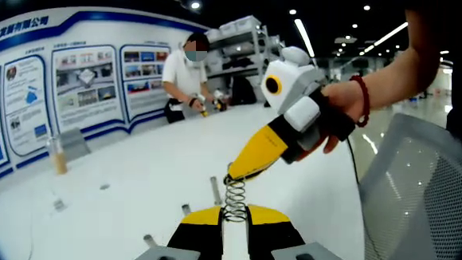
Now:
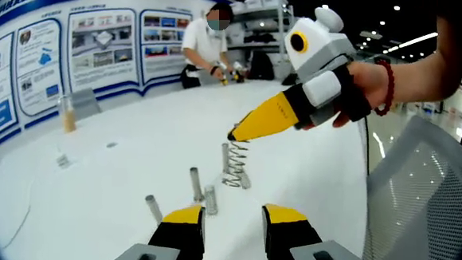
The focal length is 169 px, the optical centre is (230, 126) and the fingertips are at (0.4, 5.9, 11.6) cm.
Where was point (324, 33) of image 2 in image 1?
[294, 70]
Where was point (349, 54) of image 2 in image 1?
[319, 80]
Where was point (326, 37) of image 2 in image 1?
[297, 72]
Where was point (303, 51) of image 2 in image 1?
[278, 93]
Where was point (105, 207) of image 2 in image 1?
[105, 247]
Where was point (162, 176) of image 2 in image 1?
[156, 214]
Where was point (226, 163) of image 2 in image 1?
[223, 200]
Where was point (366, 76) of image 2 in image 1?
[341, 95]
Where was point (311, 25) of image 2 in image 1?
[281, 67]
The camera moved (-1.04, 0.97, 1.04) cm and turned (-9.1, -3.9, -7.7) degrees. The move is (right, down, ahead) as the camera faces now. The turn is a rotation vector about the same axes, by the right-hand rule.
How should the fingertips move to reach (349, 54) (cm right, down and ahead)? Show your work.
In image 1: (319, 80)
Lens distortion: too large to triangulate
Depth by eye ≈ 13.9 cm
Right of the camera ≈ 13.0 cm
Down from the camera ≈ -7.9 cm
From the fingertips = (right, down, depth) - fingertips = (13.0, -7.9, 13.9) - (0.4, 5.9, 11.6) = (12.6, -13.8, 2.3) cm
Would the fingertips close on that exact spot? no
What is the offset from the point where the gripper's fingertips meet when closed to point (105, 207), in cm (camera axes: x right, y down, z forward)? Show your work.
In image 1: (105, 247)
Lens distortion: too large to triangulate
Depth by eye ≈ 20.0 cm
Right of the camera ≈ -20.7 cm
Down from the camera ≈ 13.4 cm
From the fingertips = (right, down, depth) - fingertips = (-20.7, 13.4, 20.0) - (0.4, 5.9, 11.6) = (-21.1, 7.5, 8.4) cm
Would the fingertips close on that exact spot? no
